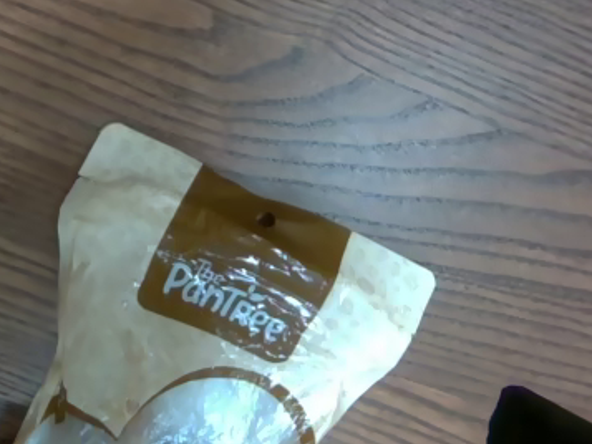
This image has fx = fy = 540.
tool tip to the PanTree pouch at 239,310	122 mm
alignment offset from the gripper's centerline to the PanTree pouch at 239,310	right: 4 mm; down: 56 mm
